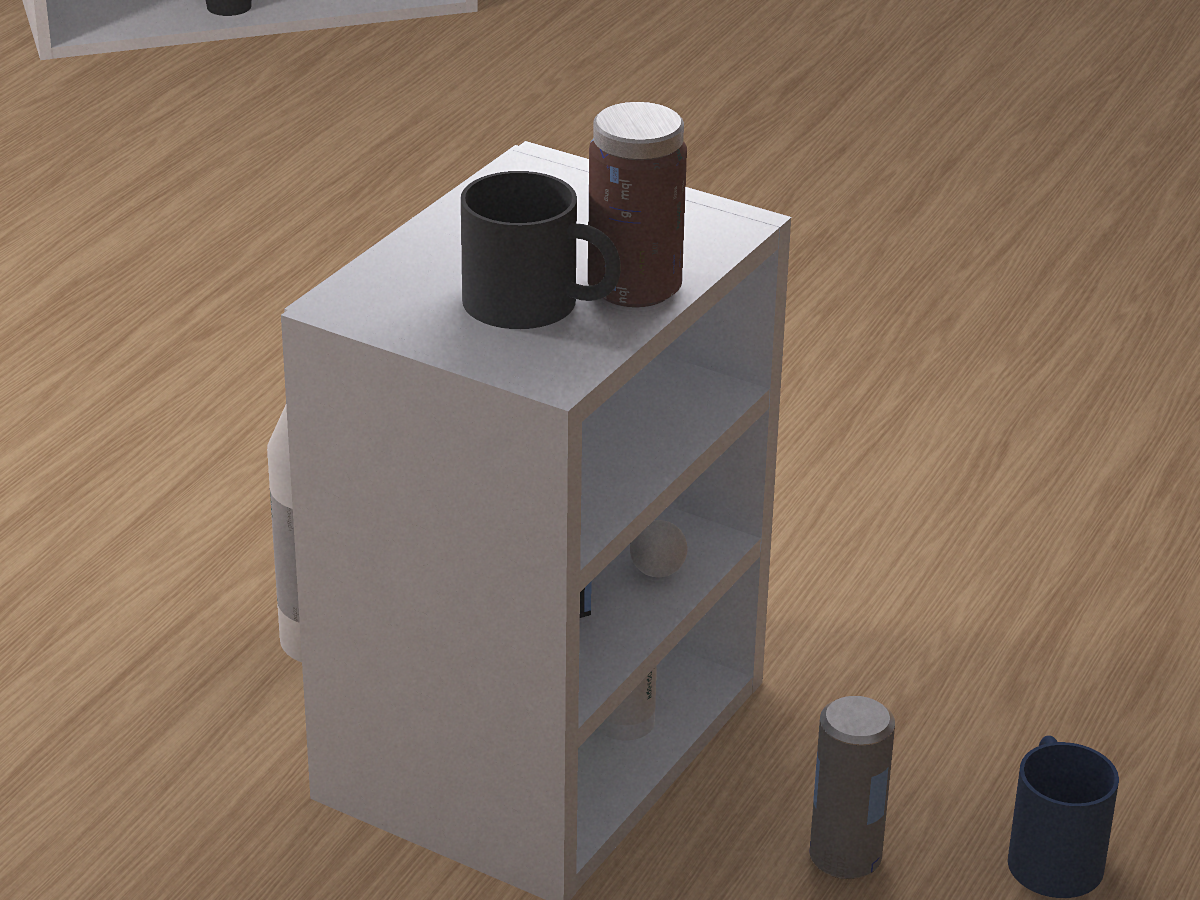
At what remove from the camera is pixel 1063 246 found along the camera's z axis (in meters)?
2.69

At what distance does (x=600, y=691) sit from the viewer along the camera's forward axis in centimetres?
182.7

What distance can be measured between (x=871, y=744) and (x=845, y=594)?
1.228ft

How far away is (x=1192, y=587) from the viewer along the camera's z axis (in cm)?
219.8

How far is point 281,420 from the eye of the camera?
2000 millimetres

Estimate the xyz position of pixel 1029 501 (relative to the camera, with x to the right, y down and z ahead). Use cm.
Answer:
(38.0, 4.6, 230.2)

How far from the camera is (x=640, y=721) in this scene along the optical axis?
6.515ft

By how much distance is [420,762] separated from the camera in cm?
186.9

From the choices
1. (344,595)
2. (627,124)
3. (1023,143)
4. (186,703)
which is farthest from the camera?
(1023,143)

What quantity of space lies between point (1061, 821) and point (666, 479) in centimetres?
37.1

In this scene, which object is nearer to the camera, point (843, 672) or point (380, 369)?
point (380, 369)

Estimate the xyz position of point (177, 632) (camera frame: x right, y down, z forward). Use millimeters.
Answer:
(-345, 149, 2126)

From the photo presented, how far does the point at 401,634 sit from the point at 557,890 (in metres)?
0.22

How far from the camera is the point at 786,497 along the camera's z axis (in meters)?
2.30

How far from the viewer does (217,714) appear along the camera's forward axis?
2.04 m

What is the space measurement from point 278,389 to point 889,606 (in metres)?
0.64

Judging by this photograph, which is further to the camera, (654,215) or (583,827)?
(583,827)
